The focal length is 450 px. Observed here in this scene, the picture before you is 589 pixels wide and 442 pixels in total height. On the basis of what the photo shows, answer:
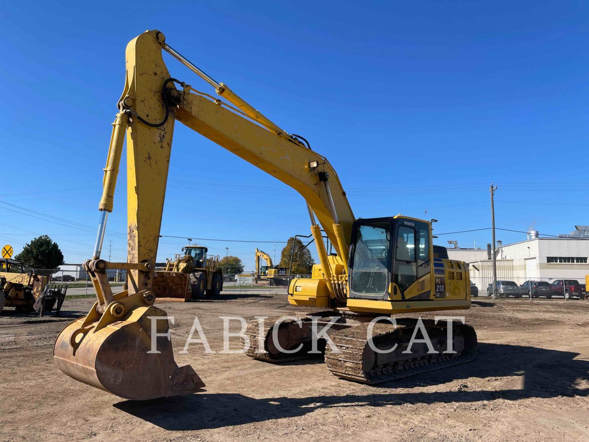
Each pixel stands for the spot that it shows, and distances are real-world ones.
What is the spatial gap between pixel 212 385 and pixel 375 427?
9.45 feet

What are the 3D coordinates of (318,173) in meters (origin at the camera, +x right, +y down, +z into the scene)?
(0.46, -0.93, 8.77)

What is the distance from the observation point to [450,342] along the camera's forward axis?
9.86 m

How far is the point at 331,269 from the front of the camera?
9.31 meters

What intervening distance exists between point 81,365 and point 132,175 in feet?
7.73

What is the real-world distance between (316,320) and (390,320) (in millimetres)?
1577

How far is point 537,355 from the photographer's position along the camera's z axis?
10.7m

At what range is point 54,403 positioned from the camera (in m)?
6.08

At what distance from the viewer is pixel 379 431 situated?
5.32 metres

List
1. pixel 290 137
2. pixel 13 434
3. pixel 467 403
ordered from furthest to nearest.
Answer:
pixel 290 137
pixel 467 403
pixel 13 434

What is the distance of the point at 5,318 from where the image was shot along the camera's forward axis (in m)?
15.2

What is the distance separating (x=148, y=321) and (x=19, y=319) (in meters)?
12.3

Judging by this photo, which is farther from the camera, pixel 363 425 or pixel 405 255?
pixel 405 255

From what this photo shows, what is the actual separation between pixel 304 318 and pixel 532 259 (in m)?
48.6

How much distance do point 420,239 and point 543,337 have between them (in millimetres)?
7777

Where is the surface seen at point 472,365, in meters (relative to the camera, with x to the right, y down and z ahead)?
(3.78, 3.07, 9.51)

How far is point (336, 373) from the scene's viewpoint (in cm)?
776

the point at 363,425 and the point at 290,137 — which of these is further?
the point at 290,137

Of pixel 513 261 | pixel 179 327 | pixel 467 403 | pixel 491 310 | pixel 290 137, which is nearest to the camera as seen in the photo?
pixel 467 403

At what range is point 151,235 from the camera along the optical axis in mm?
5789

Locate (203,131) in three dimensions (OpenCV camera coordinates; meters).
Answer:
(-1.42, -1.39, 7.00)

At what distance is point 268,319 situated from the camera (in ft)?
31.4

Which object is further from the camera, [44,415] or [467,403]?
[467,403]
